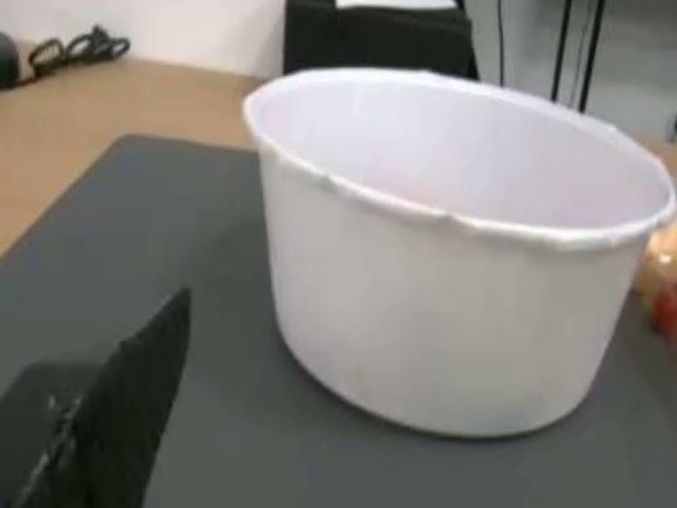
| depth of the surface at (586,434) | 33.2 centimeters. |
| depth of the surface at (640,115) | 291.8 centimeters. |
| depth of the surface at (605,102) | 291.2 centimeters. |
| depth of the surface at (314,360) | 33.3 centimeters. |
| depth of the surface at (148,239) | 45.8 centimeters. |
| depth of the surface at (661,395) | 36.3 centimeters. |
